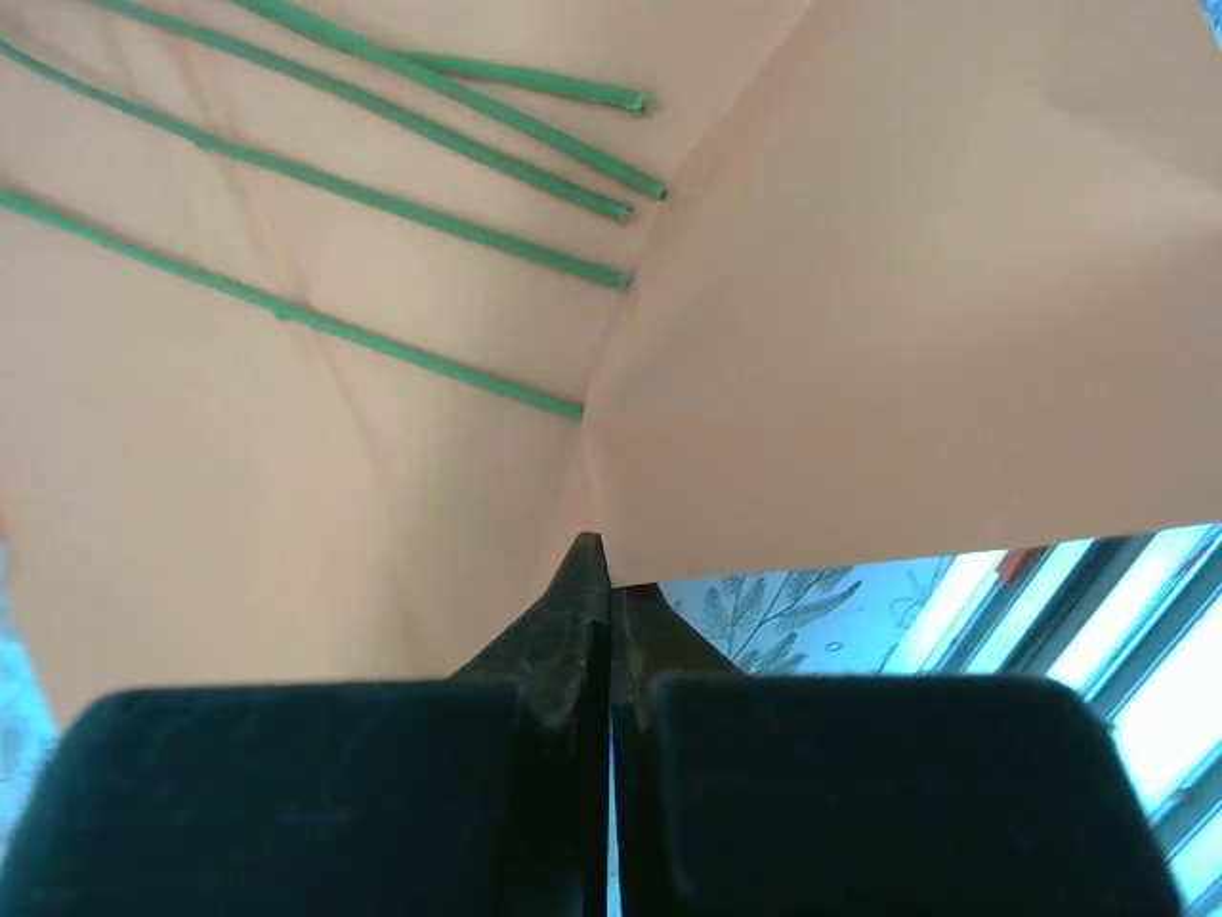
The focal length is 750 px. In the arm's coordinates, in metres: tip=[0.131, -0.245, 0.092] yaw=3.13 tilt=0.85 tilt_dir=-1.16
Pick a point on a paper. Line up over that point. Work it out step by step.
Paper: at (919, 325)
Where the gripper would land: (728, 494)
Offset right in the picture ≈ 0.050 m
Offset up in the picture ≈ 0.050 m
Picture right, in the arm's axes = (cos(yaw), sin(yaw)) = (cos(3.13), sin(3.13)) = (-1.000, 0.012)
Picture up, in the arm's axes = (-sin(yaw), cos(yaw)) = (-0.012, -1.000)
Move = offset right × picture right + offset up × picture up = 0.050 × (-1.000, 0.012) + 0.050 × (-0.012, -1.000) = (-0.051, -0.049) m
Goal = tip + move = (0.131, -0.245) + (-0.051, -0.049) = (0.080, -0.294) m
Length of the move = √((-0.051)² + (-0.049)²) = 0.071 m
Lined up to begin with (within 0.02 m)? 0.071 ≥ 0.02, so no
